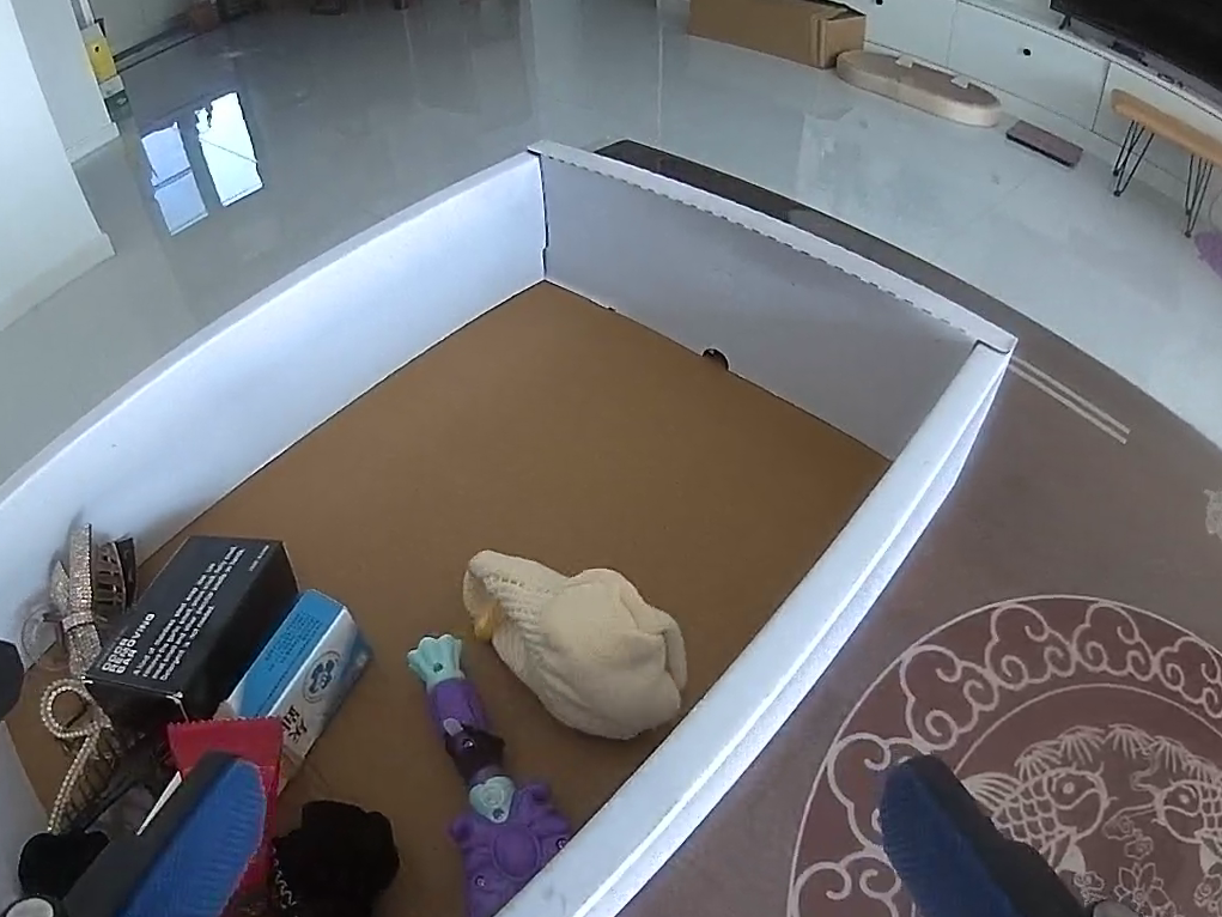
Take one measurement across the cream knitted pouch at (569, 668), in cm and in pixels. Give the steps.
True size ≈ 6.0 cm
Opposite edges: (561, 722), (584, 570)
Size in pixels = sqrt((584 - 561)^2 + (722 - 570)^2) = 154 px
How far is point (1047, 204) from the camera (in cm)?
161.6
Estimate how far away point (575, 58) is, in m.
2.370
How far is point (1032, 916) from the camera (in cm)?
6.4
